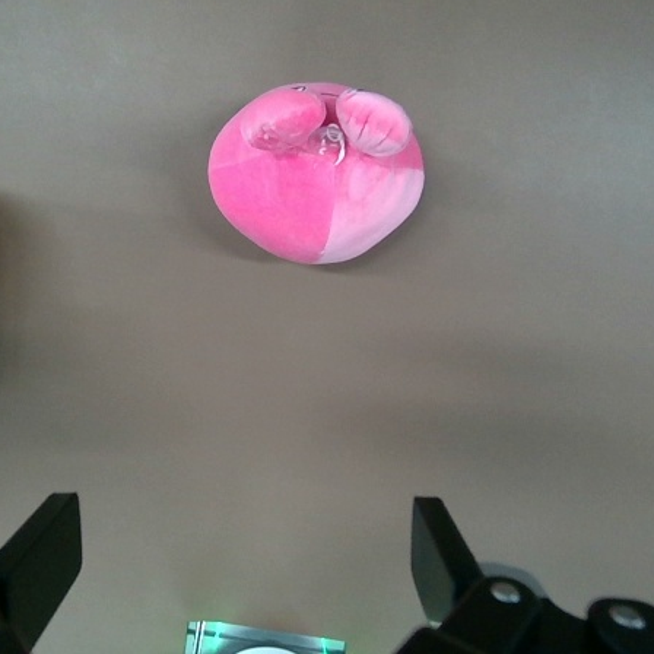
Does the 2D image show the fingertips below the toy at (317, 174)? Yes.
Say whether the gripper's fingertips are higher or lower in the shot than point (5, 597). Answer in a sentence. In the shot, the gripper's fingertips appear higher than point (5, 597).
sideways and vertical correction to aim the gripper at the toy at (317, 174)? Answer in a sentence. It needs 3.4cm to the right and 12.7cm up.
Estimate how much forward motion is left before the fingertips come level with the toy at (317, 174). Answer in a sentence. I'd say 27.1cm.
